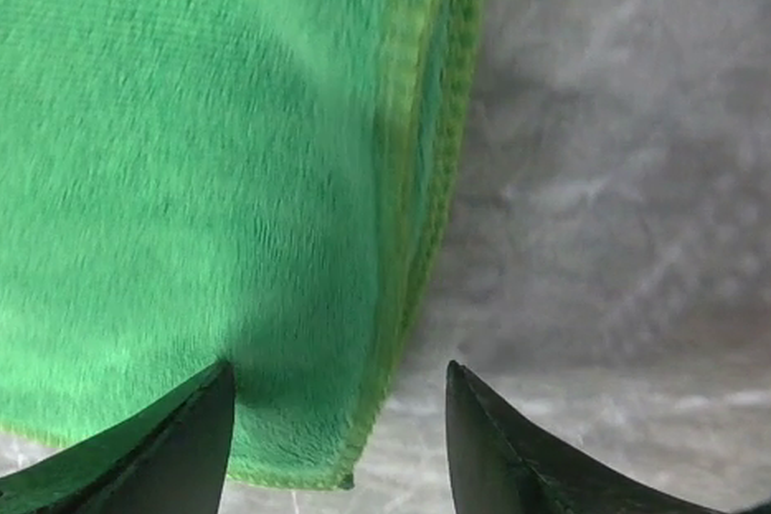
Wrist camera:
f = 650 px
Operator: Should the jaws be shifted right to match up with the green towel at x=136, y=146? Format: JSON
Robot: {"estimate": false}
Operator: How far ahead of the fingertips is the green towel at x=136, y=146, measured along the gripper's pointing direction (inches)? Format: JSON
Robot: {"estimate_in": 0.3}
